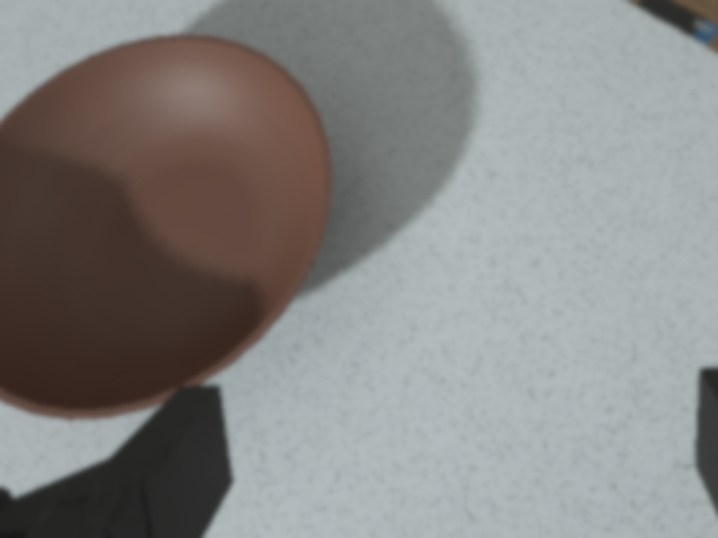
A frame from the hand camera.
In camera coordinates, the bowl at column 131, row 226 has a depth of 31.1 cm.
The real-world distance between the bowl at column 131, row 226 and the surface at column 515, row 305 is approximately 16.6 cm.
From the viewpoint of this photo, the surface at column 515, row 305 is 25.7 cm away.
